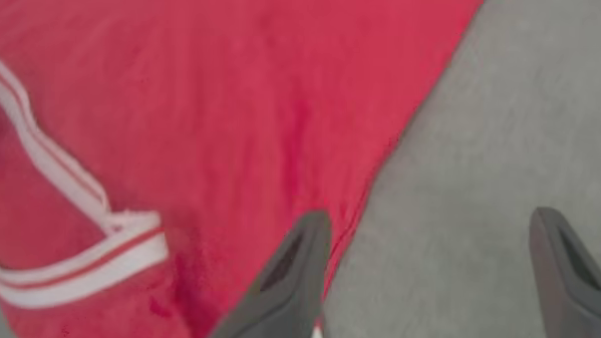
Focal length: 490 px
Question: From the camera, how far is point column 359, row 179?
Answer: 21.7 cm

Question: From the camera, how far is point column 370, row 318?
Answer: 20.3 cm

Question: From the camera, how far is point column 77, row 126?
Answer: 28.6 cm

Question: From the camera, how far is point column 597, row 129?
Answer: 18.7 cm

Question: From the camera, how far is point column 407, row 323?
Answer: 19.6 cm

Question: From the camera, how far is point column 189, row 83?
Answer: 26.7 cm

